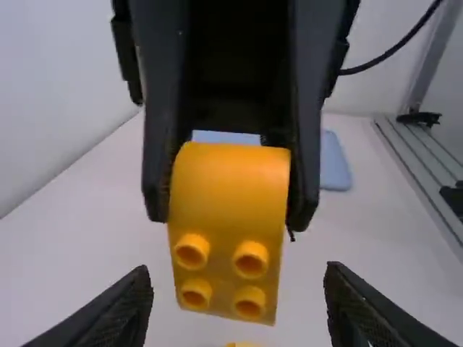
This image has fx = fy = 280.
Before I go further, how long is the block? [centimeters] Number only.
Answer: 5.3
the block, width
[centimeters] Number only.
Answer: 3.0
